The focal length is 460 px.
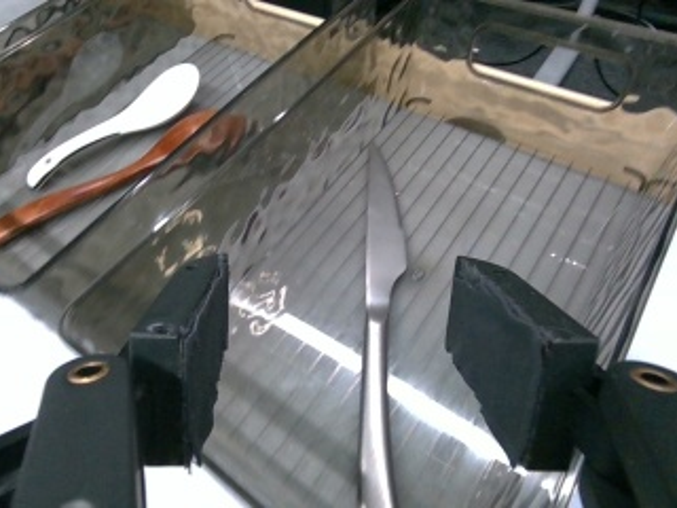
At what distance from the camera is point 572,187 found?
0.888 ft

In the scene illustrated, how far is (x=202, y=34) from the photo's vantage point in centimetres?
37.6

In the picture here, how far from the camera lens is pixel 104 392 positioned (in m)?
0.06

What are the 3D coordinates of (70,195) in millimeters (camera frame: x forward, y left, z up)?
(268, 165, 36)

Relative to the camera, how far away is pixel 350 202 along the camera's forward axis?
10.61 inches

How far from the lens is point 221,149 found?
0.21 meters

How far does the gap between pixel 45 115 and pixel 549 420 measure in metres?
0.35

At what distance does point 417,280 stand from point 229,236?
0.319ft

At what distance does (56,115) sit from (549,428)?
35.6cm

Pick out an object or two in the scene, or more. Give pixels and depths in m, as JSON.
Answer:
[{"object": "metal knife", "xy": [379, 318], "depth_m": 0.222}]

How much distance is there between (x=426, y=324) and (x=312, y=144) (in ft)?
0.35

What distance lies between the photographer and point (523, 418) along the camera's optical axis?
3.05 inches

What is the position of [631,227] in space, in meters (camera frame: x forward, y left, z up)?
(0.254, -0.151, 0.014)

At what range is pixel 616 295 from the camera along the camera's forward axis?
0.621 ft

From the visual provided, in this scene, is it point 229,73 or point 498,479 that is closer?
point 498,479

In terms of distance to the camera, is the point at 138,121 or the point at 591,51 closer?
the point at 591,51

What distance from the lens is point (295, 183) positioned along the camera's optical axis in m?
0.24

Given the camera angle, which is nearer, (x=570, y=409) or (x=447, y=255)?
(x=570, y=409)
